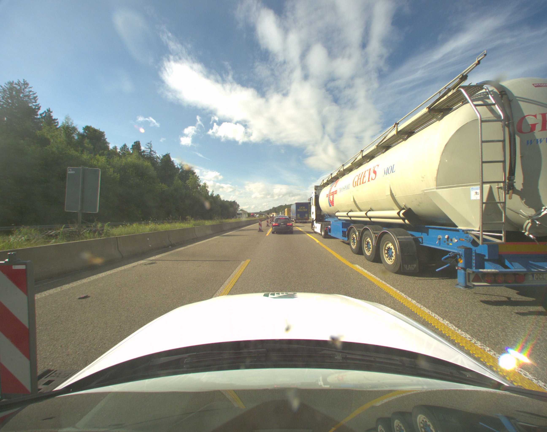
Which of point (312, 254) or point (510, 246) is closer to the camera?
point (510, 246)

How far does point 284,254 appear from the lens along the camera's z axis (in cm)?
803

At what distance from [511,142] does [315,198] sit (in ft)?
43.8

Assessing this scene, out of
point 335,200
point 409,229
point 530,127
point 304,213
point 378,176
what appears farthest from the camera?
point 304,213

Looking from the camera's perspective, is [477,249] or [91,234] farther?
[91,234]

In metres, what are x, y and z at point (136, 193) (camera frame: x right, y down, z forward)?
(-26.52, -3.86, 38.47)

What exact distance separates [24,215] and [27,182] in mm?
3444

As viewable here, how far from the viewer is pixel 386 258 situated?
5565mm

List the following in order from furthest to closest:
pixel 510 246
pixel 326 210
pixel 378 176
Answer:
pixel 326 210, pixel 378 176, pixel 510 246

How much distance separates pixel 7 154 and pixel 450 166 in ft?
115

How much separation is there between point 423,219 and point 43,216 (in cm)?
3602

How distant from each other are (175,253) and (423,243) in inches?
343

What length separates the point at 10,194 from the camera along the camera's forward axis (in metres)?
20.3

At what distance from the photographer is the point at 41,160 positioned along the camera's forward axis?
25631mm

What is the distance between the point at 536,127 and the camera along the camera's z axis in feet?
9.28

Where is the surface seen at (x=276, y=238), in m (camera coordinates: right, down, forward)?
(-0.05, 1.58, 13.89)

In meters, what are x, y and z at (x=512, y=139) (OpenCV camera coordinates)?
(3.44, -1.08, 3.00)

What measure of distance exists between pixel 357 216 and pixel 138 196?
141 ft

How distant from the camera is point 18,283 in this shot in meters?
4.67

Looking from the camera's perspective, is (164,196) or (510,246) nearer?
(510,246)

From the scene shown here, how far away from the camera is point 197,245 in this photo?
10.9m

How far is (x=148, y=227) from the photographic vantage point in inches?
403

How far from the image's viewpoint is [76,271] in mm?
5958
